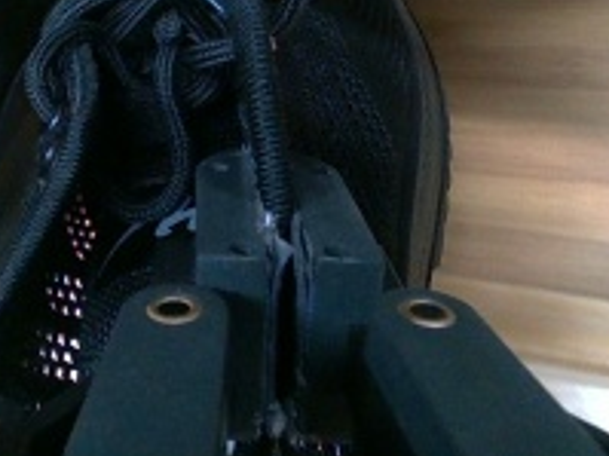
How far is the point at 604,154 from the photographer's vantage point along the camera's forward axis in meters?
0.238

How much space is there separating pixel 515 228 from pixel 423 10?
0.351 ft

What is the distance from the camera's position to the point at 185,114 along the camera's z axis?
4.52 inches

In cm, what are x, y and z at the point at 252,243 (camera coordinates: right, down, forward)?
(-0.7, 0.2, 8.3)

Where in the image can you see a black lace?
(255,78)

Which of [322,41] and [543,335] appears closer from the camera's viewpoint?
[322,41]

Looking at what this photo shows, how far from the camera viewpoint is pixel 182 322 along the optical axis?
0.071m

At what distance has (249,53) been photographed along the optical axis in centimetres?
9.4

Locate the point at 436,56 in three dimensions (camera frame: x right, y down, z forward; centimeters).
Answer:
(5.1, -6.9, 27.1)

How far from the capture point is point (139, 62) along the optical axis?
0.116 metres

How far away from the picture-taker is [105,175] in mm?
120

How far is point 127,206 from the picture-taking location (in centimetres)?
11.8

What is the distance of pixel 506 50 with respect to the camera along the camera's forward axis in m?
0.267

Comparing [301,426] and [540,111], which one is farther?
[540,111]

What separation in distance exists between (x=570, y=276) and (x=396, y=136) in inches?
4.50

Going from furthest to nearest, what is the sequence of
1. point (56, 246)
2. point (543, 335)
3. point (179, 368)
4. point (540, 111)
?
point (540, 111)
point (543, 335)
point (56, 246)
point (179, 368)

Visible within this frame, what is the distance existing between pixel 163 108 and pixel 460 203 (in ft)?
0.484
